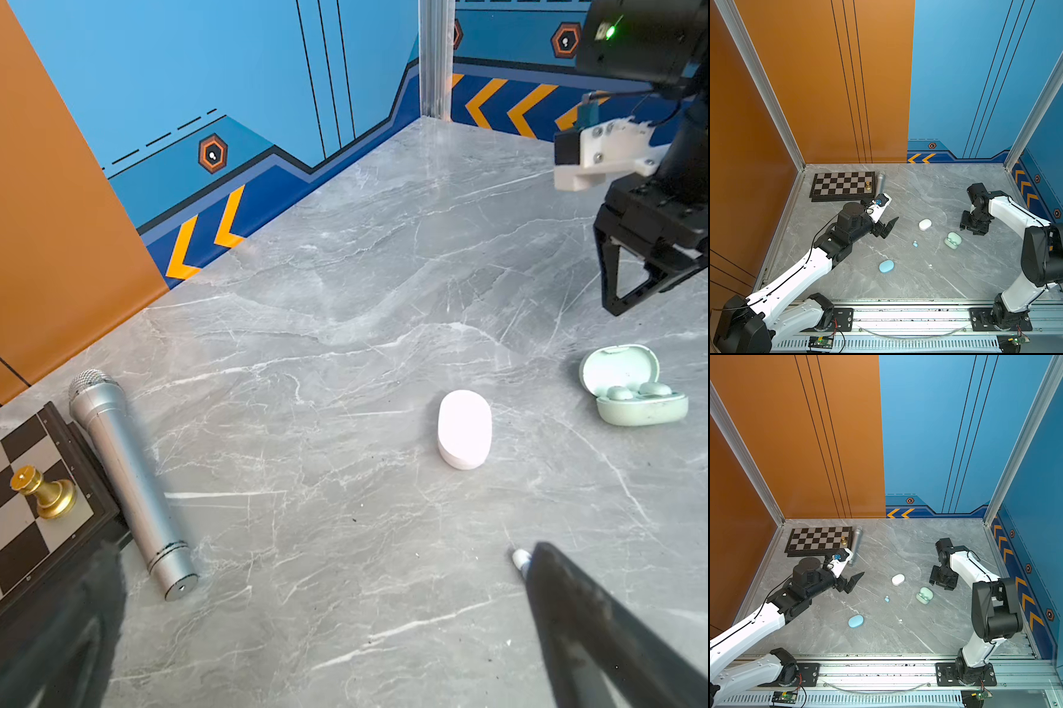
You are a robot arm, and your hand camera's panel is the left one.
### open gripper how much for the shut white case at (465, 429) (cm)? Leave out the unit.
4.2

### how big is the shut white case at (465, 429) lengthwise
Report lengths in cm. Leave out the unit.
6.1

